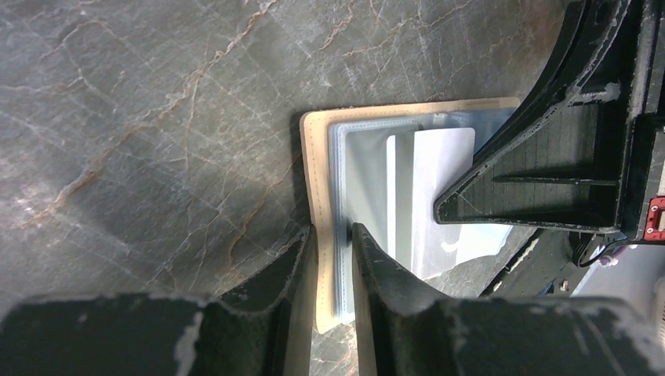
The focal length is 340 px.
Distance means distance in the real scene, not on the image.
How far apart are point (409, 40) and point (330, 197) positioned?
8.5cm

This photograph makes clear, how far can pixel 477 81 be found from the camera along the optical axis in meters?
0.198

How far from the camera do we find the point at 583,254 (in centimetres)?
32.9

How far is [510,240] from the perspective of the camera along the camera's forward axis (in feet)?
0.859

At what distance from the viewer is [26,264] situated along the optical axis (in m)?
0.098

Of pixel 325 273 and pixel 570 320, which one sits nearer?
pixel 570 320

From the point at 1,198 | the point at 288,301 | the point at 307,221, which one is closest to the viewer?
the point at 288,301

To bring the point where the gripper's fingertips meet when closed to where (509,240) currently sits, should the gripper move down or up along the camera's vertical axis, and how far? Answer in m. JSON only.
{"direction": "down", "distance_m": 0.021}

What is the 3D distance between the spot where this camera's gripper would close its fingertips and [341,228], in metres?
0.005

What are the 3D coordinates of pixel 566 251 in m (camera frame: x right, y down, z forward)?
(0.221, 0.061, 0.324)

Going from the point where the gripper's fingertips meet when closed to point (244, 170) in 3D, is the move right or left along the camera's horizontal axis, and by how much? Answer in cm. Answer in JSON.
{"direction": "left", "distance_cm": 3.4}

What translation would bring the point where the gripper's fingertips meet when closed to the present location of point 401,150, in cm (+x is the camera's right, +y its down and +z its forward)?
(3.3, -3.7, 1.5)

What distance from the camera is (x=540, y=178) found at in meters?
0.160

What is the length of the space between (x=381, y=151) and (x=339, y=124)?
28 mm

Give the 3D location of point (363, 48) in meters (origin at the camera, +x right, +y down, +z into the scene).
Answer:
(0.011, -0.062, 0.149)

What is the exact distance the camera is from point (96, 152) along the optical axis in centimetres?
10.2

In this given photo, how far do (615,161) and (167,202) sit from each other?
7.10 inches

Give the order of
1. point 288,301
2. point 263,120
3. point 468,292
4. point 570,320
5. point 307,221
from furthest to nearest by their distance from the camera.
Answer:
1. point 468,292
2. point 307,221
3. point 263,120
4. point 288,301
5. point 570,320

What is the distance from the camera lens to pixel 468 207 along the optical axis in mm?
178

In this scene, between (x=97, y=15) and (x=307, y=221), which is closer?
(x=97, y=15)

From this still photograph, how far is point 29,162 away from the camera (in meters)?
0.094

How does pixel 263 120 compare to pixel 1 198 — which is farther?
pixel 263 120

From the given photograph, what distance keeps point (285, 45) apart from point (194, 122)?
45 millimetres

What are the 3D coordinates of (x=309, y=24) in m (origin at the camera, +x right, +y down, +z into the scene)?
(-0.011, -0.064, 0.132)

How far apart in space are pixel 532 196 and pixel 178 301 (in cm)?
17.5

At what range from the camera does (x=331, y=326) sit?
17.0 cm

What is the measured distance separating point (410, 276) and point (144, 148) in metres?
0.092
